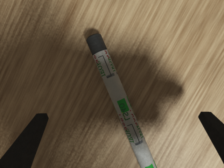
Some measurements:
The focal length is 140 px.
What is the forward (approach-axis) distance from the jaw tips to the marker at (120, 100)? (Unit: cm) Something like 1.4 cm.
